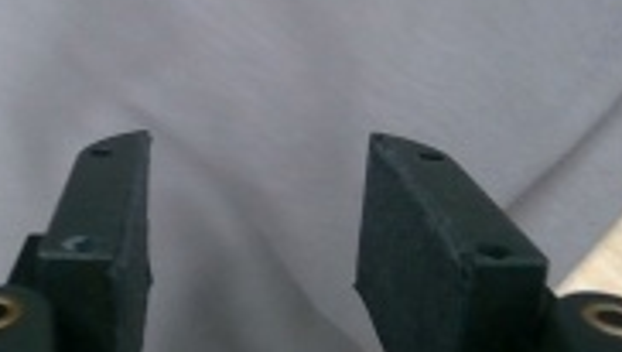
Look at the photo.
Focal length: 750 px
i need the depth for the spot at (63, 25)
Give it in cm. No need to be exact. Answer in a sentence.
The spot at (63, 25) lies at roughly 15 cm from the camera.

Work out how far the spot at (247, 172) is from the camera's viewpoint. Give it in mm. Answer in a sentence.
The spot at (247, 172) is at a depth of 137 mm.

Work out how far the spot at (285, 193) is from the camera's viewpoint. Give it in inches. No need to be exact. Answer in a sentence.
Measured from the camera, the spot at (285, 193) is 5 in away.

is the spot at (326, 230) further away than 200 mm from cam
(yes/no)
no

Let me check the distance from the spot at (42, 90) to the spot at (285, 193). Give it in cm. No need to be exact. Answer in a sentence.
As the crow flies, the spot at (42, 90) to the spot at (285, 193) is 5 cm.

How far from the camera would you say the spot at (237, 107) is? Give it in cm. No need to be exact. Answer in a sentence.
The distance between the lens and the spot at (237, 107) is 14 cm.

